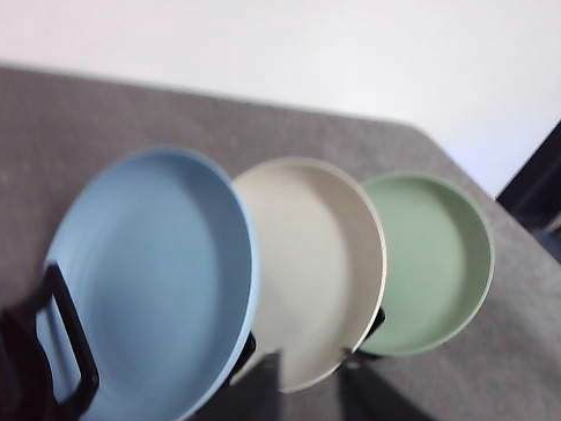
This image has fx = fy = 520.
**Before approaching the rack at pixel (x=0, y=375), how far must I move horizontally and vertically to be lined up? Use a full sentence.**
For the TCP to aim directly at the rack at pixel (x=0, y=375), the required in-plane correction is 7.1 inches left and 3.9 inches down.

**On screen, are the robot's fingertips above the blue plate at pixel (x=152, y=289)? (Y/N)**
N.

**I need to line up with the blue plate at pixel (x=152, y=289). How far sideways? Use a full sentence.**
Lining my fingers up with the blue plate at pixel (x=152, y=289) takes a sideways move of 4.6 inches left.

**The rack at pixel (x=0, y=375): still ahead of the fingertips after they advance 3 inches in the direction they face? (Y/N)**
Y.

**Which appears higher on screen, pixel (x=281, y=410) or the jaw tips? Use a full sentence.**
In the image, the jaw tips appear higher than pixel (x=281, y=410).

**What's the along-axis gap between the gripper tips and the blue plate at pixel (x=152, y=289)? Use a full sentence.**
The fingertips would draw even with the blue plate at pixel (x=152, y=289) after a forward move of 9.5 inches.

